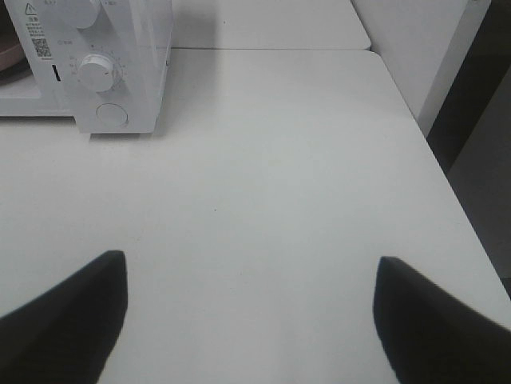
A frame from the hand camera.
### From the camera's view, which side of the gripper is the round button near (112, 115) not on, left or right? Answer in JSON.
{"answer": "right"}

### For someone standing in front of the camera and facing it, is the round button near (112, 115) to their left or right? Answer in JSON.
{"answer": "right"}

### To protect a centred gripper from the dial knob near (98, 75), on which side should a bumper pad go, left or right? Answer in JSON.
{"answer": "left"}

